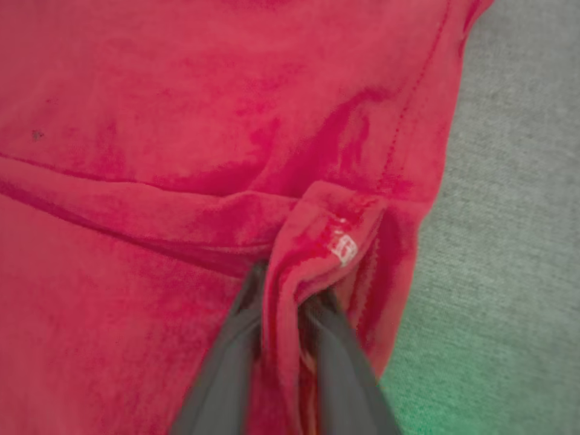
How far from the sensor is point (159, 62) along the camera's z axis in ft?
0.361

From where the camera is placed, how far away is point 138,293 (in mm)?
94

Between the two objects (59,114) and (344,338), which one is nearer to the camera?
(344,338)

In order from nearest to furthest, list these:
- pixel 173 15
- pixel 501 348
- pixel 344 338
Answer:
pixel 344 338, pixel 501 348, pixel 173 15

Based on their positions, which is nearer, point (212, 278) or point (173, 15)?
point (212, 278)

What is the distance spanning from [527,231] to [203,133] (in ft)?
0.371

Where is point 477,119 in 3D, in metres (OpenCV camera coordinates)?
(0.067, -0.035, 0.108)

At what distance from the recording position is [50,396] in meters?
0.088

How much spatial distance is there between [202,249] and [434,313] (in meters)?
0.075

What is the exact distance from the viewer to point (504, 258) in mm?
96

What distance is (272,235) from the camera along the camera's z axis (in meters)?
0.090

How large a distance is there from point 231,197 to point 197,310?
0.037 metres

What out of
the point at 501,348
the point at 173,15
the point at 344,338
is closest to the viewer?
the point at 344,338

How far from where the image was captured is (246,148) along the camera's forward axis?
0.099 meters

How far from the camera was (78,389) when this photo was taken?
8.8 cm

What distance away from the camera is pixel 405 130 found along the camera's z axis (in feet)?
0.321

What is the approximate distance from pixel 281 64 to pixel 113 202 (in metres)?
0.077

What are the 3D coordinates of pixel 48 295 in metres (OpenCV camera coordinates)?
(-0.083, 0.027, 0.096)

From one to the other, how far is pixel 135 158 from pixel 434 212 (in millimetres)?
105

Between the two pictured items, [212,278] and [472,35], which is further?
[472,35]

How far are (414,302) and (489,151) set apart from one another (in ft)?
0.194

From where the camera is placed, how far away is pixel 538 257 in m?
0.096

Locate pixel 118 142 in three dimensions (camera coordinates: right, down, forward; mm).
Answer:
(-63, -28, 105)
